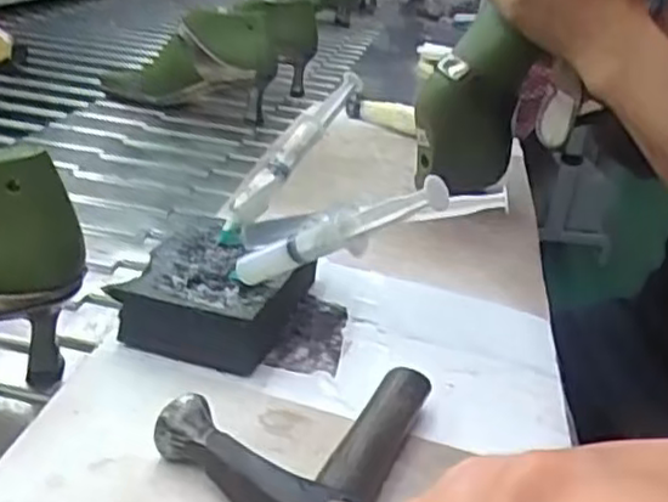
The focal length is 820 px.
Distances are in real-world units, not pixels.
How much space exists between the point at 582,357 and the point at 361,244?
59.6 cm

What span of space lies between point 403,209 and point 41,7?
5.088 ft

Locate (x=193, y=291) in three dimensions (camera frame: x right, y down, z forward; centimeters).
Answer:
(-7.6, 2.2, 44.1)

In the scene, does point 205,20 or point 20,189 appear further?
point 205,20

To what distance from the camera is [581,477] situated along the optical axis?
14.4 cm

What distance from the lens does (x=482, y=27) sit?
2.050 feet

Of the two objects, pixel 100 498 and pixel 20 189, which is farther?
pixel 20 189

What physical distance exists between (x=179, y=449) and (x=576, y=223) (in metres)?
2.29

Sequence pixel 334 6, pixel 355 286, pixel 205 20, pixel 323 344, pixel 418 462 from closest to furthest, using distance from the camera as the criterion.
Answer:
pixel 418 462, pixel 323 344, pixel 355 286, pixel 205 20, pixel 334 6

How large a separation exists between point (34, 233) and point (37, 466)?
0.504 ft

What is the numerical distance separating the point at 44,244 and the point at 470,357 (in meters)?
0.25

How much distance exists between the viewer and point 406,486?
0.36 meters

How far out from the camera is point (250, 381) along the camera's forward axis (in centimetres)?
41.8

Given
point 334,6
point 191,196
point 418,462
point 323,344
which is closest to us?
point 418,462

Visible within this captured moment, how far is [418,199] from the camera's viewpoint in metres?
0.36

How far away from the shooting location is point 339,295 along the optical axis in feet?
1.70

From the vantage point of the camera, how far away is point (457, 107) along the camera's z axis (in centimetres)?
67.5

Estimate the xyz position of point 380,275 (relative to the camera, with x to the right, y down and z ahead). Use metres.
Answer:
(0.031, 0.017, 0.556)

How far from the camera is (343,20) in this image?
2.16m

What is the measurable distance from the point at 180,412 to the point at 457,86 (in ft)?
1.34

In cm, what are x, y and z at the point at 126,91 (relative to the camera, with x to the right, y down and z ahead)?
(-28.0, -21.5, 110.6)

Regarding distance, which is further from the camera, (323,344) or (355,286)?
(355,286)

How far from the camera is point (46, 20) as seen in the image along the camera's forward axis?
1.70 m
